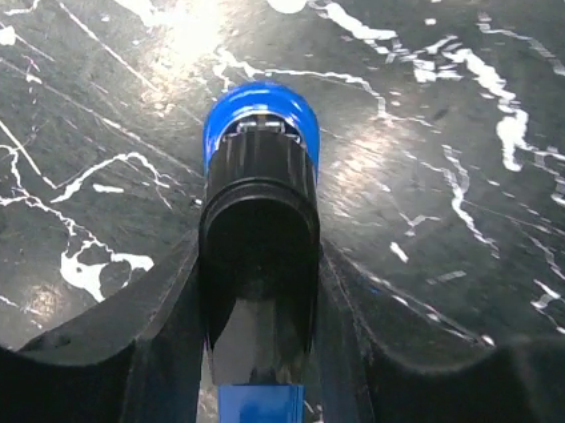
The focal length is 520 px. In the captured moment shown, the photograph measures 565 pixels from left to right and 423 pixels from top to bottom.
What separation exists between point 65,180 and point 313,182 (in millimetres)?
109

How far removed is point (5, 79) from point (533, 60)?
0.637 feet

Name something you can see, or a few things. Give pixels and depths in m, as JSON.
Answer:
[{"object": "blue-and-black plastic stapler", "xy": [257, 192], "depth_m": 0.112}]

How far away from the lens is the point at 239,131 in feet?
0.47

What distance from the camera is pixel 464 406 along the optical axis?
0.04 meters

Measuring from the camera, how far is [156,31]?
182 millimetres

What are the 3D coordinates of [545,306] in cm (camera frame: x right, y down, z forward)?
(10.8, 3.9, 21.8)

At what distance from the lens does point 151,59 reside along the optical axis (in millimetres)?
184

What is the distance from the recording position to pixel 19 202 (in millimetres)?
193

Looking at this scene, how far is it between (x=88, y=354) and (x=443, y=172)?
0.16 m

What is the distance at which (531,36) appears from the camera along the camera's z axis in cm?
19.1

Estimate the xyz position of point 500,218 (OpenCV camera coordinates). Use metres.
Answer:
(0.085, 0.003, 0.208)

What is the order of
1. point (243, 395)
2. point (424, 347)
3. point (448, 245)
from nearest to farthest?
point (424, 347) → point (243, 395) → point (448, 245)

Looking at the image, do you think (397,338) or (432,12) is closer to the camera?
(397,338)

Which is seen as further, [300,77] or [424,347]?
[300,77]

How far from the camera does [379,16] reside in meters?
0.19

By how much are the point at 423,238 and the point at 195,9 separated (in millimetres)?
122

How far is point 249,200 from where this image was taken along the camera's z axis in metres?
0.11
